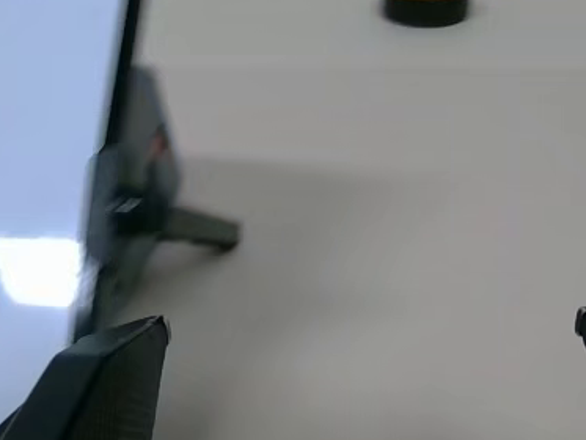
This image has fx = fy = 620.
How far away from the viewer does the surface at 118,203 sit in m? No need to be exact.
It's about 0.18 m away.
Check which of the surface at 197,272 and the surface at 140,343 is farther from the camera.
The more distant is the surface at 197,272.
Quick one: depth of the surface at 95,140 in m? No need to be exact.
Somewhere near 0.19 m.
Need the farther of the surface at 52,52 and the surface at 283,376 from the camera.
It would be the surface at 283,376.
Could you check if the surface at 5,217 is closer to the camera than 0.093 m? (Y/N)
N
